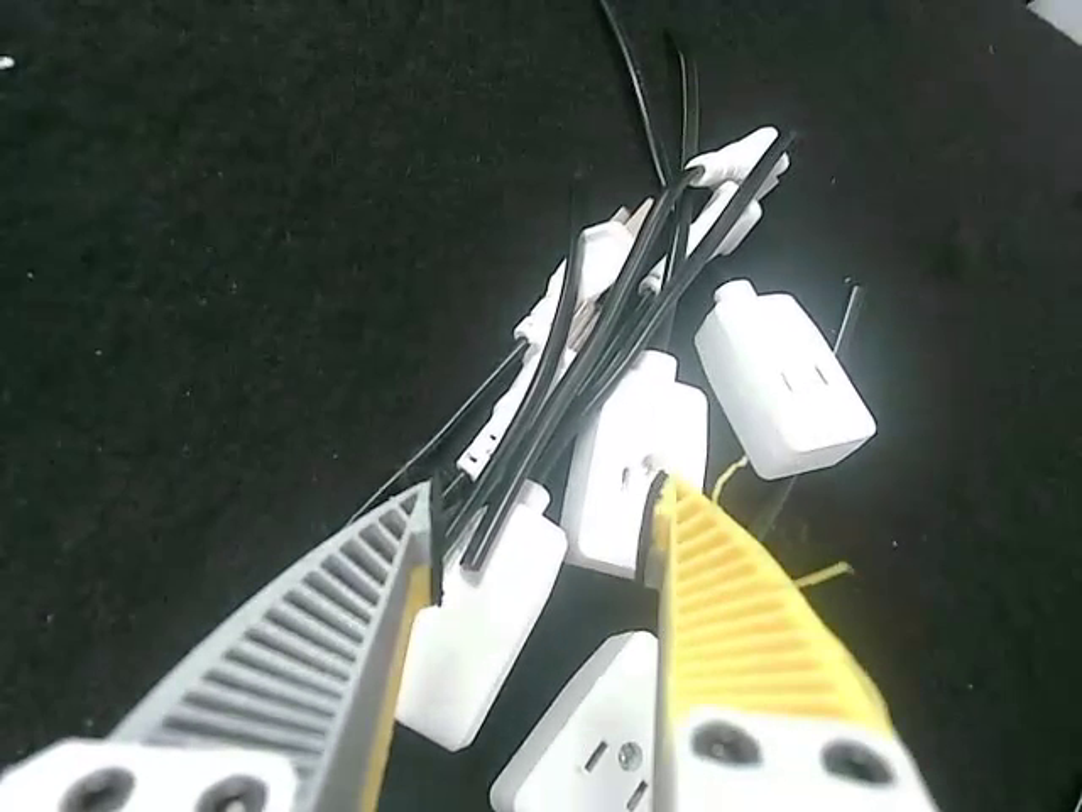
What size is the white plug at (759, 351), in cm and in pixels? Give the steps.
Real size ≈ 5.5 cm
Edges: (721, 288), (827, 465)
Size in the image = sqrt((827 - 721)^2 + (465 - 288)^2) = 206 px
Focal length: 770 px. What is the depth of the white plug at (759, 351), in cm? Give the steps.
Depth = focal length * real size / size in the image = 770 * 5.5 / 206 = 20.6 cm
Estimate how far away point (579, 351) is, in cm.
18.6
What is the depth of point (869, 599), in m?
0.215
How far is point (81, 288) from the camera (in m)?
0.179
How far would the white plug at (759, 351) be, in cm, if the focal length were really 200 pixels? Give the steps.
Depth = focal length * real size / size in the image = 200 * 5.5 / 206 = 5.3 cm
